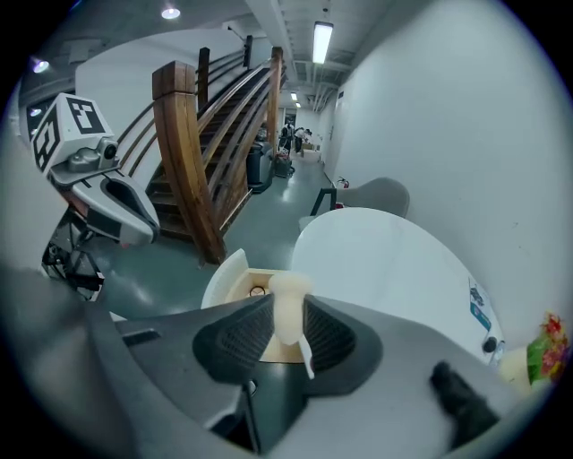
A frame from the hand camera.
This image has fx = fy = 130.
I'm wondering how far the spot at (x=185, y=188) is from the spot at (x=260, y=246). Use mm. Roughly is fine.
Roughly 824 mm.
Depth reading at the spot at (x=185, y=188)? Use mm. Roughly is fine.
That's 596 mm.
depth of the spot at (x=177, y=247)
Use mm. Roughly is fine.
It's about 1111 mm away.
